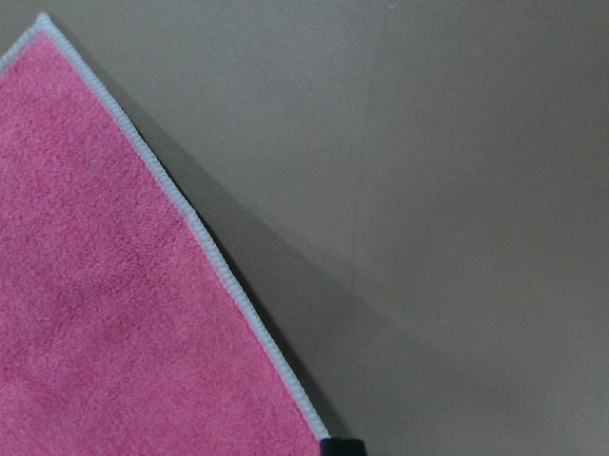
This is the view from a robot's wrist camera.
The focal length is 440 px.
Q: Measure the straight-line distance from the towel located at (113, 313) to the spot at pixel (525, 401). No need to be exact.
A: 182 millimeters
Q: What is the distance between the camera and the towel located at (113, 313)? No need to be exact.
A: 200 millimeters
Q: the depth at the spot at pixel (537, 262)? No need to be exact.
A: 177 millimeters
